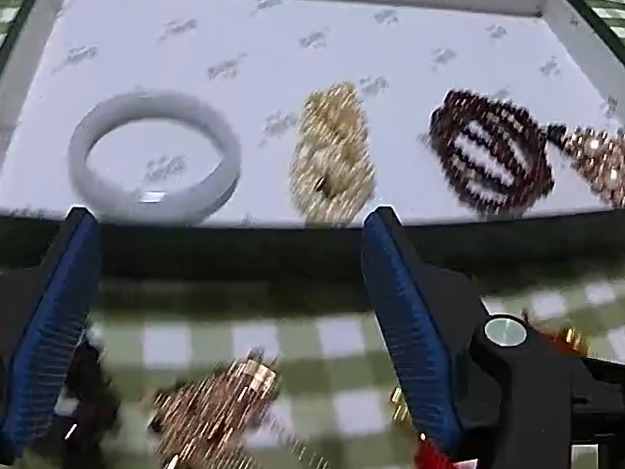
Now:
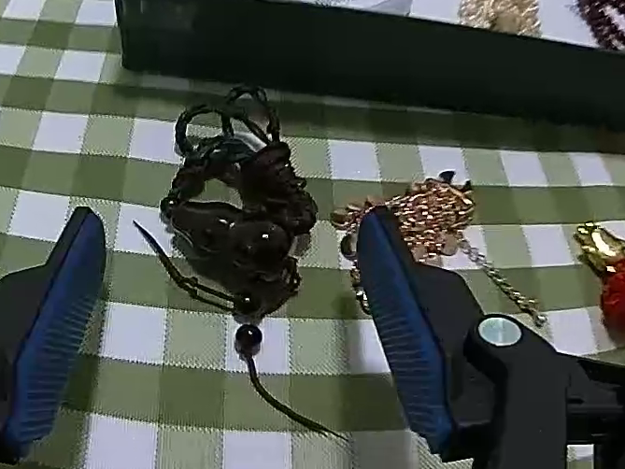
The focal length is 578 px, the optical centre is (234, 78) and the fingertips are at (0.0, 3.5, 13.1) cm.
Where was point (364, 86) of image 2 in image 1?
[183, 268]
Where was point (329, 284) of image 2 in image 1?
[136, 465]
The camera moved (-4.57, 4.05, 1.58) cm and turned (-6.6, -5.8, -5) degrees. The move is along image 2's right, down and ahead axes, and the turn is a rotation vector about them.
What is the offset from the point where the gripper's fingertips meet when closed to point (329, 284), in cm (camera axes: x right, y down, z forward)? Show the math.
Match in image 1: (136, 465)
Lens distortion: too large to triangulate
Depth ≈ 13.7 cm
Right of the camera ≈ 2.4 cm
Down from the camera ≈ 5.2 cm
Offset = (right, down, depth) − fingertips = (2.4, 5.2, 13.7) − (0.0, 3.5, 13.1) = (2.4, 1.7, 0.6) cm
Would the fingertips close on that exact spot? maybe
